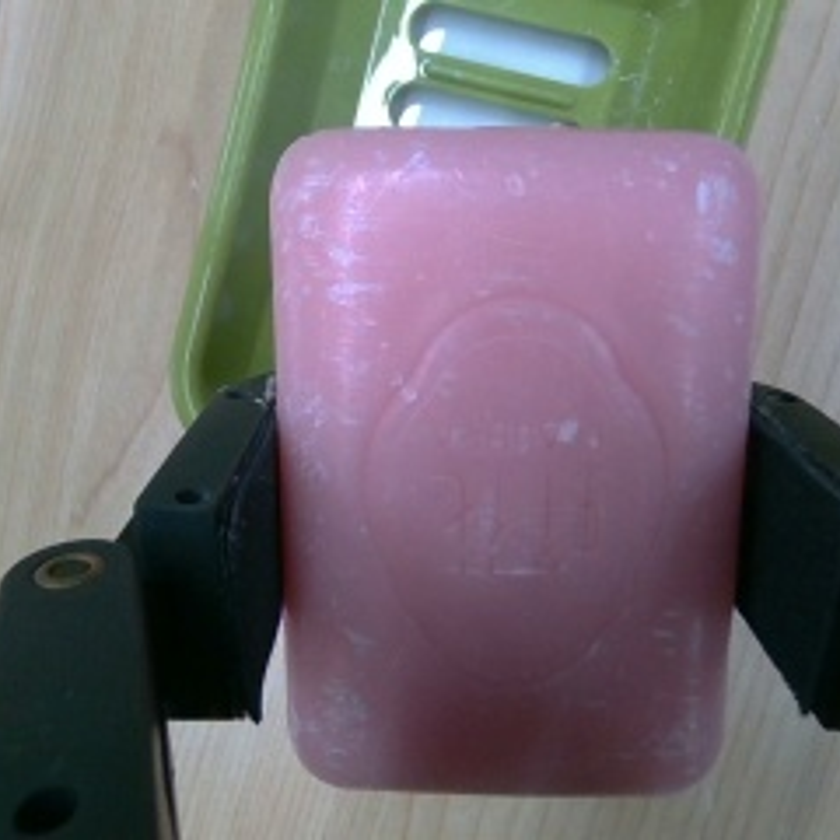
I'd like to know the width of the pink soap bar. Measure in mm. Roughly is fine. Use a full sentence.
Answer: For the pink soap bar, the width is 49 mm.
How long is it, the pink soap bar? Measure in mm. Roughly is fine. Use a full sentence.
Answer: The object referred to as the pink soap bar is roughly 72 mm long.
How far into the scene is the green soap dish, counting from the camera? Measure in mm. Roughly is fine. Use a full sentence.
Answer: The distance between the lens and the green soap dish is 158 mm.
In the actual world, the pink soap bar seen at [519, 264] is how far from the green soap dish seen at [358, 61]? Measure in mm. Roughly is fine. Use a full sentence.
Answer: distance from the pink soap bar seen at [519, 264] to the green soap dish seen at [358, 61] is roughly 106 mm
